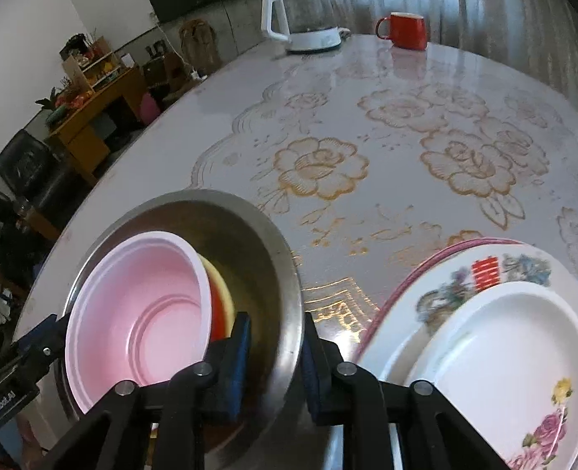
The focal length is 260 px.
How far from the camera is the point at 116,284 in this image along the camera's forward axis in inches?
5.27

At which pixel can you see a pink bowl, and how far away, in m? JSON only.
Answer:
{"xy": [139, 310], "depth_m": 0.142}

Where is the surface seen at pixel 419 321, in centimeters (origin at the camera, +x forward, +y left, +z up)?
(10.1, -6.1, -3.8)

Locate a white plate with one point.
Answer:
(511,360)

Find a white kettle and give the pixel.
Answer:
(302, 18)

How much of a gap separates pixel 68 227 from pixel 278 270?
0.366 m

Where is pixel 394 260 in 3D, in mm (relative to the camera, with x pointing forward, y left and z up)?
(162, -71, -16)

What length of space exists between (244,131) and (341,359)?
27.9cm

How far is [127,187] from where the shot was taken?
0.286 m

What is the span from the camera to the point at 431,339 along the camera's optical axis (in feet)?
0.304

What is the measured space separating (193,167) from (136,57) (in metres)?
2.801

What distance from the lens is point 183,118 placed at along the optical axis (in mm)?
365

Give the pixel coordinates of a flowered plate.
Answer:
[498, 264]

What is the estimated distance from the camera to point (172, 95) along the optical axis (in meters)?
1.711

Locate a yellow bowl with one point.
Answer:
(223, 289)

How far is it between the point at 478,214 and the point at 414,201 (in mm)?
59

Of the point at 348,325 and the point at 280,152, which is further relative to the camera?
the point at 280,152

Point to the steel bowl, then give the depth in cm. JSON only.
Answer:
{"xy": [277, 252], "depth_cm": 11.8}

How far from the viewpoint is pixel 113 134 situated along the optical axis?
2338mm

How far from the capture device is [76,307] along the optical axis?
0.363 feet

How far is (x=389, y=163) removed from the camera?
21.5cm

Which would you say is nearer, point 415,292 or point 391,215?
point 415,292

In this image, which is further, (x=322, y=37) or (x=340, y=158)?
(x=322, y=37)
